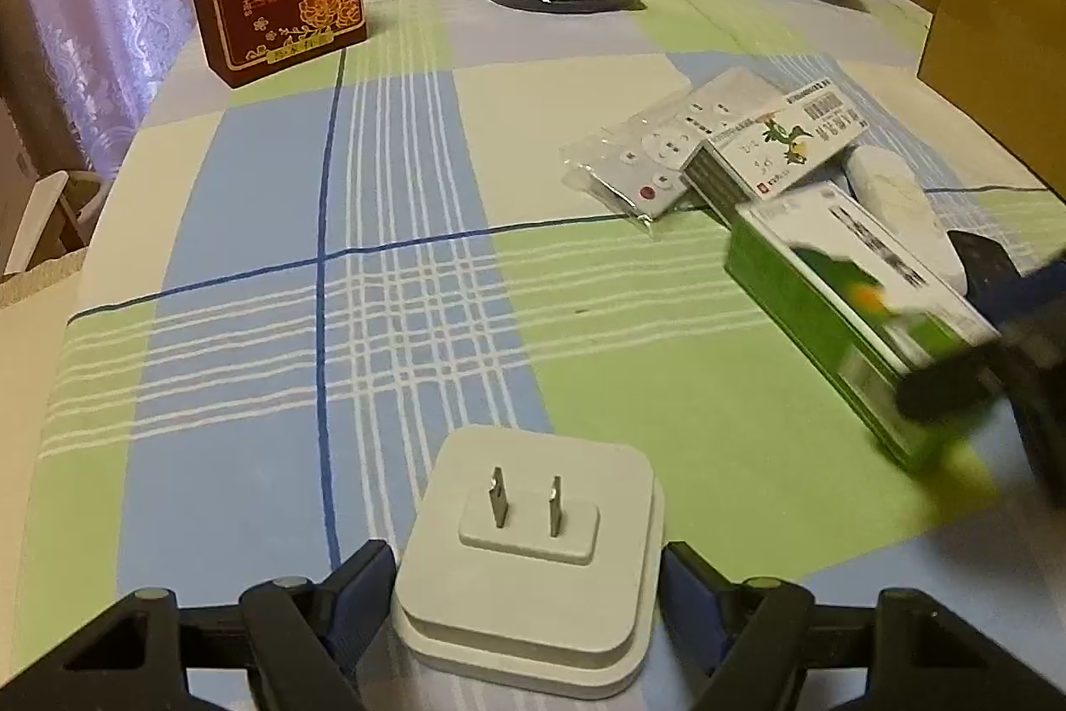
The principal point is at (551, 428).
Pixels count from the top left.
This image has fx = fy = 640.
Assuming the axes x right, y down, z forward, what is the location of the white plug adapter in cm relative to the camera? (0.1, 3.8, 13.5)
